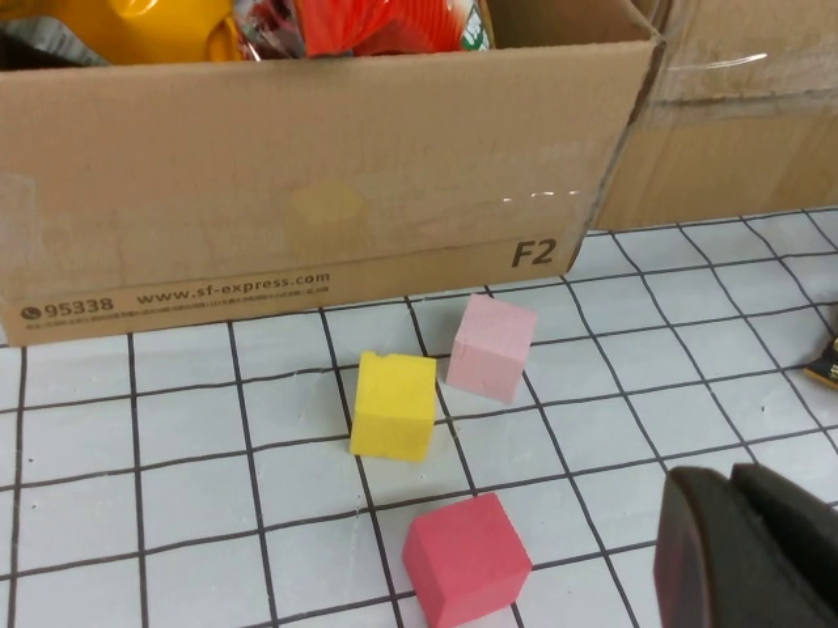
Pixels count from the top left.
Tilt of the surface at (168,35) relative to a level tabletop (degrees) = 81 deg
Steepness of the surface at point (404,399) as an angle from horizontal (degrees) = 4 deg
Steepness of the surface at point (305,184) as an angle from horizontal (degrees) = 85 deg
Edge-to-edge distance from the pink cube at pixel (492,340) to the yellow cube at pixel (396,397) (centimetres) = 2.0 cm
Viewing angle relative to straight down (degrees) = 44 deg
